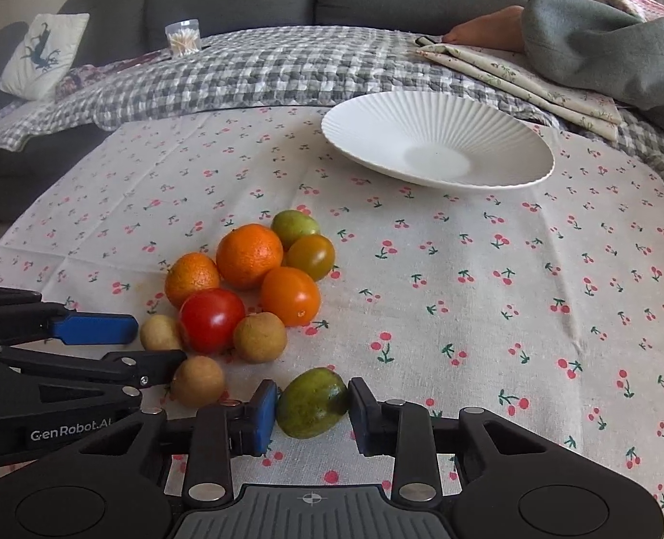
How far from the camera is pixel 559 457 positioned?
2.24 inches

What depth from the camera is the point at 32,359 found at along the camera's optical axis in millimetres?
97

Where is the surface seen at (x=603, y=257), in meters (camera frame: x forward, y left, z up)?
(0.234, -0.224, 0.015)

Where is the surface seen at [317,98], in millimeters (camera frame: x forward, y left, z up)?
(445, 18, 230)

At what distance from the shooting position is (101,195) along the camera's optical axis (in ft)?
1.137

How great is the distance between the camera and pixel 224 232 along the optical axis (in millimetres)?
270

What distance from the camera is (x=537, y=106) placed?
398mm

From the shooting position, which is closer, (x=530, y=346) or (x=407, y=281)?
(x=530, y=346)

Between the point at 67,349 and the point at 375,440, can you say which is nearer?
the point at 375,440

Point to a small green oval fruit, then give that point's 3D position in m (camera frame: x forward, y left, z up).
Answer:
[312,410], at (0.128, 0.007, -0.053)

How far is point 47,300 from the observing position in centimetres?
23.5

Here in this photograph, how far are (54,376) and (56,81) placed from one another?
4.661ft

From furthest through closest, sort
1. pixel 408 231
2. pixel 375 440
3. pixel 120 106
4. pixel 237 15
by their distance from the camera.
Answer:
pixel 237 15 > pixel 120 106 > pixel 408 231 > pixel 375 440

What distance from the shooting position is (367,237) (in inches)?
10.25

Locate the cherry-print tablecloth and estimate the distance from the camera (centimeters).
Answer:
[481, 305], 20.7 centimeters

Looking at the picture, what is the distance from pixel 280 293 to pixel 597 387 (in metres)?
0.195

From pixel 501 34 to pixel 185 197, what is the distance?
601 mm

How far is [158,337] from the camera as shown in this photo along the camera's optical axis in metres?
0.181

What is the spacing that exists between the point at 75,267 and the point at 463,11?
0.934 m
